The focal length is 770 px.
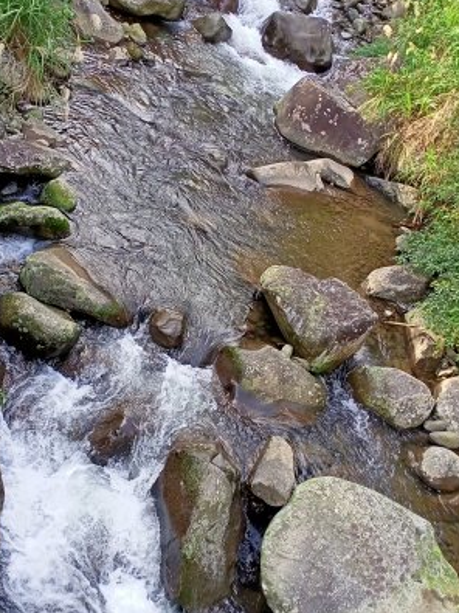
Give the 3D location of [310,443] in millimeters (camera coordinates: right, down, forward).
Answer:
(547, 920, 5195)

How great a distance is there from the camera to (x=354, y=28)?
10311 mm

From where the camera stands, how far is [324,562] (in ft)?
14.1

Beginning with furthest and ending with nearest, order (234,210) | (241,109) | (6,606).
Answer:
(241,109) → (234,210) → (6,606)

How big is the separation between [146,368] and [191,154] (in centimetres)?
290

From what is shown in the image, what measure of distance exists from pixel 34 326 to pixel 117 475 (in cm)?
108

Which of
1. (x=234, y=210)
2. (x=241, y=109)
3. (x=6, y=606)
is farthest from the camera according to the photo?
(x=241, y=109)

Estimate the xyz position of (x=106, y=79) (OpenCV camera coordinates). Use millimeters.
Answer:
(-1255, -2302, 7755)

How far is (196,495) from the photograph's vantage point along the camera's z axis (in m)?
4.34

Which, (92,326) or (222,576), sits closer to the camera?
(222,576)

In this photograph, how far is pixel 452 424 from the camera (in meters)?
5.60

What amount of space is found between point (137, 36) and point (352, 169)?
2.80 meters

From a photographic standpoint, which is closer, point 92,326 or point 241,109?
point 92,326

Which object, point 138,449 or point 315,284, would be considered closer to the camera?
point 138,449

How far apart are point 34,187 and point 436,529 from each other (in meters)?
3.98

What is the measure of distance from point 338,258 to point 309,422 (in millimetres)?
2031

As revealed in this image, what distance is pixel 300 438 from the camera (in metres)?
5.19

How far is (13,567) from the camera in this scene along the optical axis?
13.1 ft

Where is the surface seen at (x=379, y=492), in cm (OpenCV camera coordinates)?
(95, 118, 491)

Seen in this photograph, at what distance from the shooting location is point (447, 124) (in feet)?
24.7

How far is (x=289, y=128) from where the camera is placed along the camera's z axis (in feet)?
26.7

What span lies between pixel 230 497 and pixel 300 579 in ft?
1.94

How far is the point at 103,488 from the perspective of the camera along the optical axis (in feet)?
14.8
